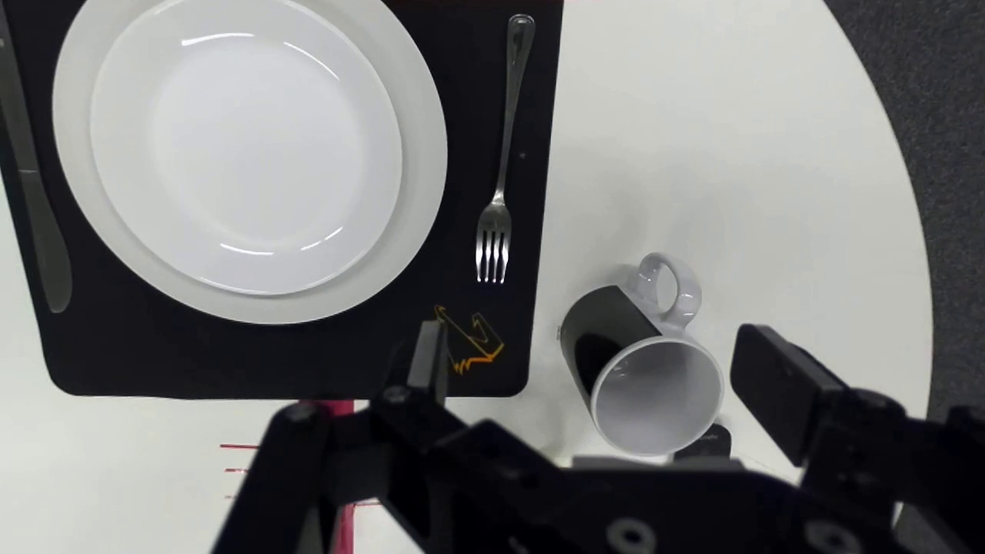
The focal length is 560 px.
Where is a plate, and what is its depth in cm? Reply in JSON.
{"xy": [244, 131], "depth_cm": 37.3}
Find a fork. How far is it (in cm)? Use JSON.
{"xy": [494, 229], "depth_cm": 42.6}
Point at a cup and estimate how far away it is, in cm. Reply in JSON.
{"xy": [644, 370], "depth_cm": 37.4}
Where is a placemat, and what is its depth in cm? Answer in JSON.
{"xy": [131, 345], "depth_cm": 42.5}
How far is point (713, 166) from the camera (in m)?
0.433
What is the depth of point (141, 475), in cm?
46.9
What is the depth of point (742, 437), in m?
0.525
